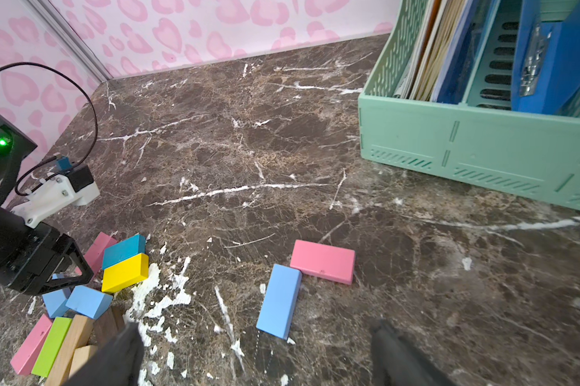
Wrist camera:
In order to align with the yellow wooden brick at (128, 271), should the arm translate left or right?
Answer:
left
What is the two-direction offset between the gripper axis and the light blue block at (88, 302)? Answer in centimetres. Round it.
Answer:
left 22 cm; down 19 cm
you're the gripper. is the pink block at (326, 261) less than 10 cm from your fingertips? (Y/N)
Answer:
N
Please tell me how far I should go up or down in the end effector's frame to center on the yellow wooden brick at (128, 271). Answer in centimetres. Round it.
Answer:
down 16 cm
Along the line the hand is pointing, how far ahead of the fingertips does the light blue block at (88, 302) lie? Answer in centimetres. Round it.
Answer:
18 cm
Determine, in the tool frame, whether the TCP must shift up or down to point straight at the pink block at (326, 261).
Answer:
down
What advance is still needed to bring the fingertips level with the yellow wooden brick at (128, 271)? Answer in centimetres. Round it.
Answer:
20 cm
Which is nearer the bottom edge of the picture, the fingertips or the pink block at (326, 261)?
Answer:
the fingertips
